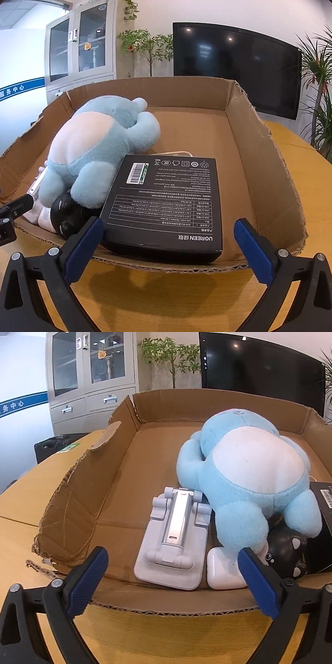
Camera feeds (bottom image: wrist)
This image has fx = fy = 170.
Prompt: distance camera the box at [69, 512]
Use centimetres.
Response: Somewhere near 15.2cm.

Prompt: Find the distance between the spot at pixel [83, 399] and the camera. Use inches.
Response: The camera is 37.7in from the spot at pixel [83, 399].

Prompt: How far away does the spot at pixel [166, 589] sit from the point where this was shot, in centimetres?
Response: Roughly 14.0cm from the viewpoint.

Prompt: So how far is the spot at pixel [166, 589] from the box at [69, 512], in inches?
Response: Roughly 4.7in in a straight line.

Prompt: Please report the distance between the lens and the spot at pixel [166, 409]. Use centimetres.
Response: Estimated at 31.9cm.

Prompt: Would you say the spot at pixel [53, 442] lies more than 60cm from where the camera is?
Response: Yep

